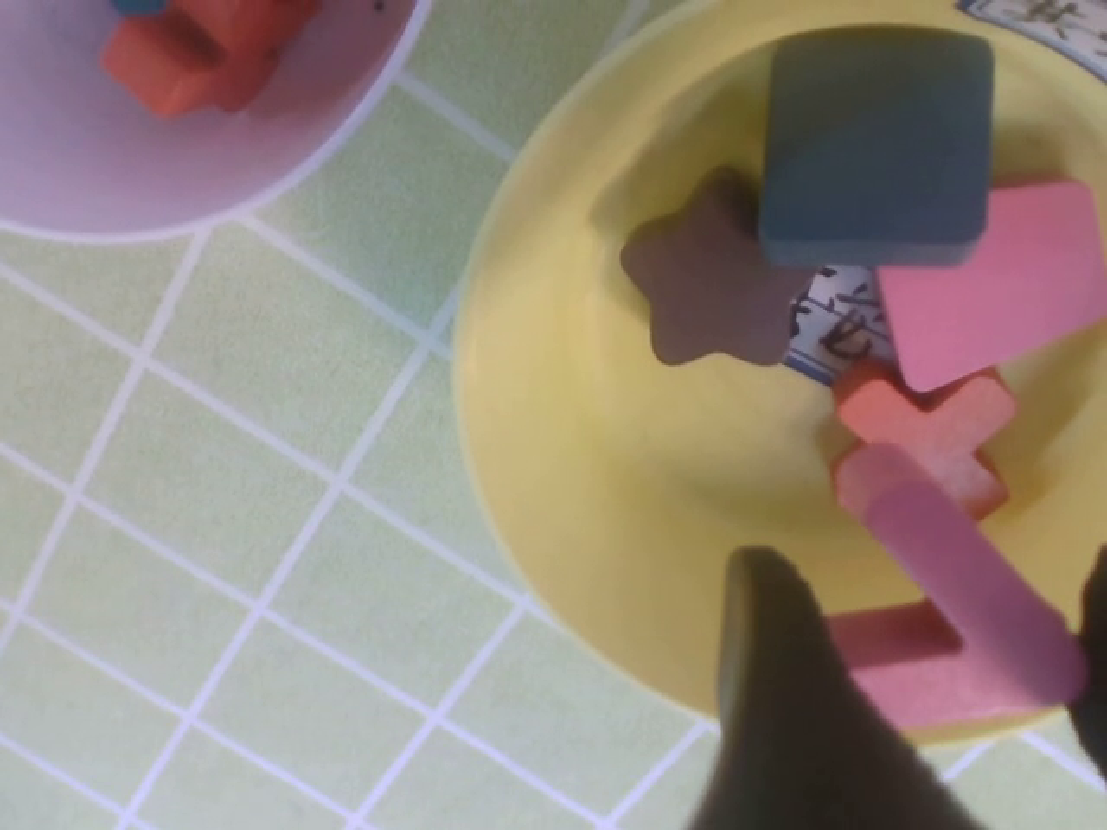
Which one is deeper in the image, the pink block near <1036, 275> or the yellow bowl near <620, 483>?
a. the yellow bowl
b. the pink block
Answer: a. the yellow bowl
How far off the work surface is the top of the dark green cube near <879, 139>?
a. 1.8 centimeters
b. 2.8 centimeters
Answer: b. 2.8 centimeters
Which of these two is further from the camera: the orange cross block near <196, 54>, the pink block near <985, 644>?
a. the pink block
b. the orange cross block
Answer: b. the orange cross block
